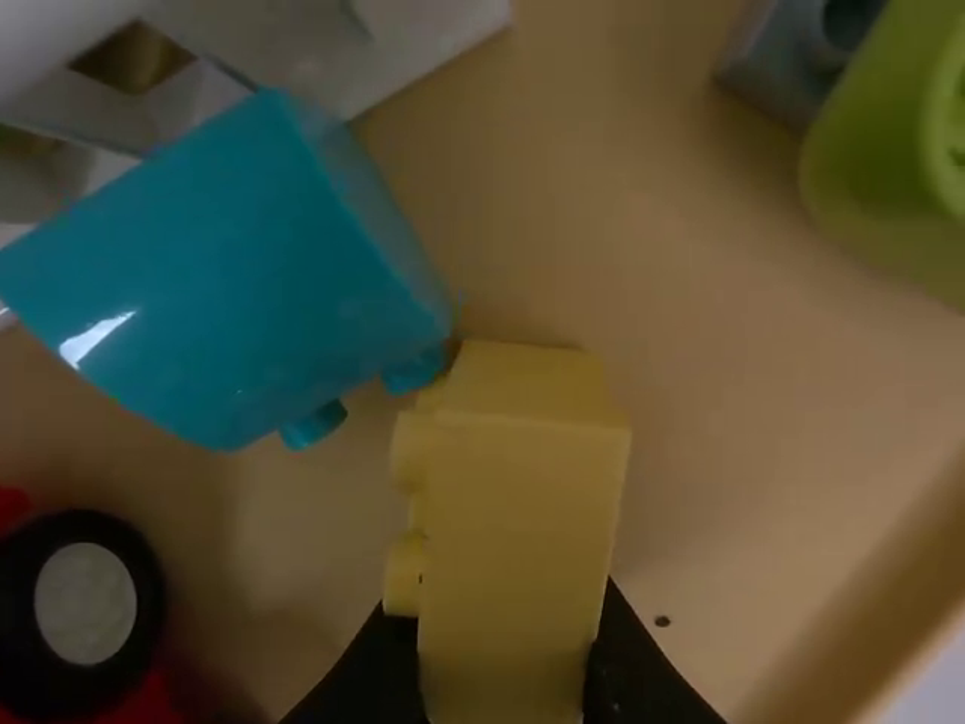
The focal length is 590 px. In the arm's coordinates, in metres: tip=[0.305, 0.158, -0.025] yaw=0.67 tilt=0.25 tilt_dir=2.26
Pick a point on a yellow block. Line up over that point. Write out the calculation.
Yellow block: pixel (519, 528)
Going straight down, the gripper lands at: (498, 581)
Offset right in the image ~ 0.002 m
Offset up in the image ~ 0.025 m
Image right, in the arm's axes = (cos(yaw), sin(yaw)) = (cos(0.67), sin(0.67)) = (0.784, 0.621)
Image up, in the arm's axes = (-sin(yaw), cos(yaw)) = (-0.621, 0.784)
Move = offset right * image right + offset up * image up = 0.002 * (0.784, 0.621) + 0.025 * (-0.621, 0.784) = (-0.014, 0.021) m
Goal = tip + move = (0.305, 0.158) + (-0.014, 0.021) = (0.291, 0.179) m
Distance to move = sqrt((-0.014)**2 + 0.021**2) = 0.025 m
Lined up before moving (within 0.02 m)? 0.025 >= 0.02, so no
